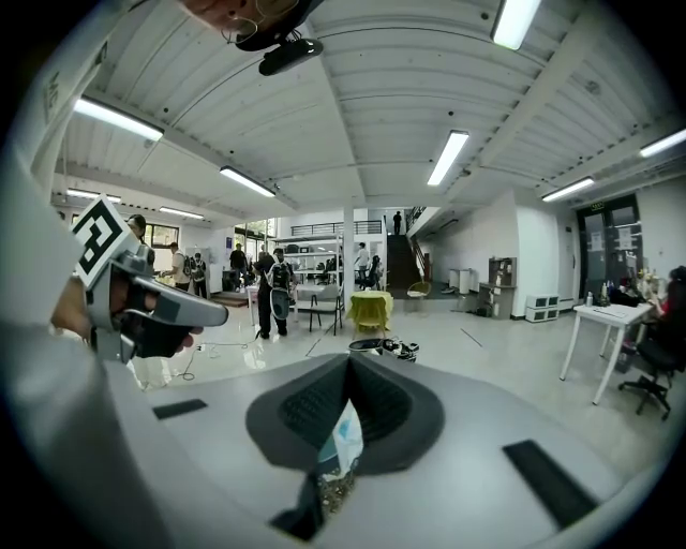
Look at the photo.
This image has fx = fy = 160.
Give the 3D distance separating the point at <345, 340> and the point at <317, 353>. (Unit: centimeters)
Measured in 3D, the distance from the point at <345, 340> to the point at <317, 353> is 54 centimeters.

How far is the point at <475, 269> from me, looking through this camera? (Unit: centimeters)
Seen from the camera, the point at <475, 269> lies at a depth of 404 centimeters.

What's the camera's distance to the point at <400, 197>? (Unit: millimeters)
Along the camera's viewing axis, the point at <400, 197> is 3785 millimeters out.

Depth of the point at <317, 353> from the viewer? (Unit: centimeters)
In this image, the depth of the point at <317, 353> is roughly 200 centimeters.

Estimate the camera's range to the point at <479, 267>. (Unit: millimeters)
The distance from the camera to the point at <479, 267> is 3840 millimeters.

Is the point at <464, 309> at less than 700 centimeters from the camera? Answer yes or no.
yes

